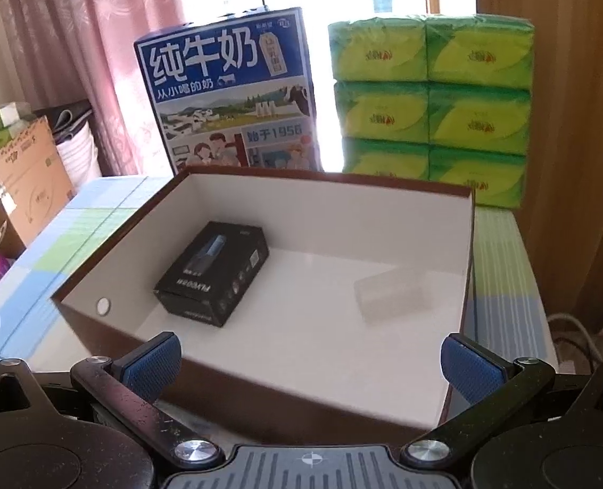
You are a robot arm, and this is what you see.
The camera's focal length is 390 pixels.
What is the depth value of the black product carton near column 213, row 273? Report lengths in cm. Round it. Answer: Its depth is about 42cm.
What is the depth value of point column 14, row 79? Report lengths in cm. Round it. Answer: Its depth is about 154cm.
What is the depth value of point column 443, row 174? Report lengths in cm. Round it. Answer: Its depth is about 51cm.
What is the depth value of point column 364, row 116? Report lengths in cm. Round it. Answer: Its depth is about 51cm.
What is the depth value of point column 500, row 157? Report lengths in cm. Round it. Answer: Its depth is about 45cm.
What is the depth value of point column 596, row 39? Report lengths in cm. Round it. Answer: Its depth is about 41cm.
